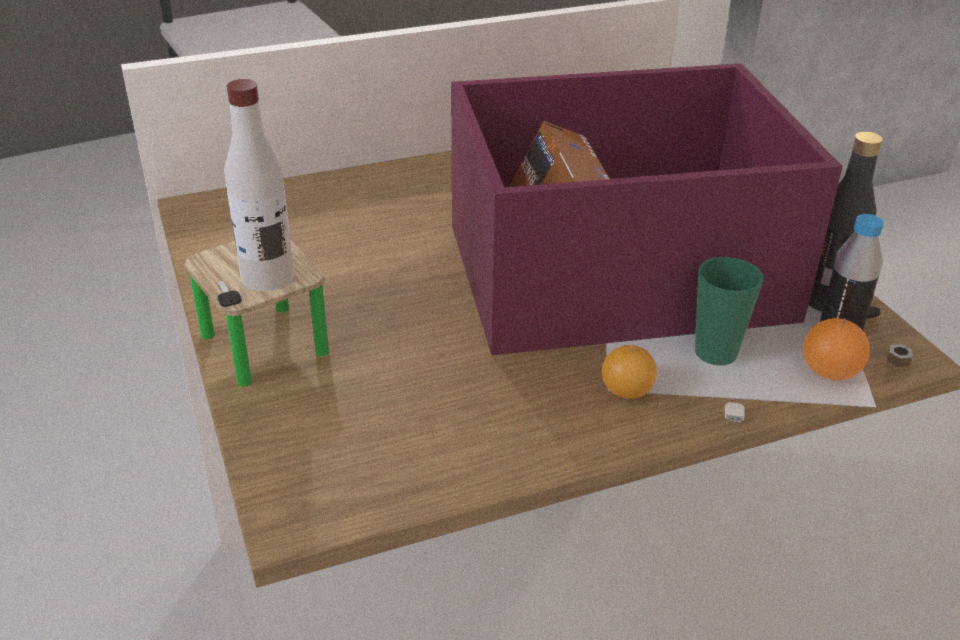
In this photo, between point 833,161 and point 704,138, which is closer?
point 833,161

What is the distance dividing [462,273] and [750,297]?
0.40 m

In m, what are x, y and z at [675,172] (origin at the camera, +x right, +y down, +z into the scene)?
(0.279, -0.211, 1.461)

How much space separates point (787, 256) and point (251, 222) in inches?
24.53

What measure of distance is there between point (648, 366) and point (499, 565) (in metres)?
0.94

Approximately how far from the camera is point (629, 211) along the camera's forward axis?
44.83 inches

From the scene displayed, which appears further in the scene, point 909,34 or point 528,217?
point 909,34

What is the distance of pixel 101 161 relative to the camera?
3265 mm

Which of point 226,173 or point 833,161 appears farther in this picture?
point 833,161

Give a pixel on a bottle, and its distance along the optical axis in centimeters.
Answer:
(256,195), 106.7 centimeters

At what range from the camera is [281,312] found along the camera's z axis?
1293 millimetres

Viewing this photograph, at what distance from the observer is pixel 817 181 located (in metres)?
1.16

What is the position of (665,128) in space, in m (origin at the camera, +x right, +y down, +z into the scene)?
(0.257, -0.265, 1.416)

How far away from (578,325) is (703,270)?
0.16 meters

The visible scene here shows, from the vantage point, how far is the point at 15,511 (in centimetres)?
206.1

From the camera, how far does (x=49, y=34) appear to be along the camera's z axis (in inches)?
123.67

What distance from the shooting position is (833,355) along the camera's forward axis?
3.785 feet

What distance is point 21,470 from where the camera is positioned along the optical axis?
7.068 feet

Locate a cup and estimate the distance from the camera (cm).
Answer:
(724, 307), 115.5 cm
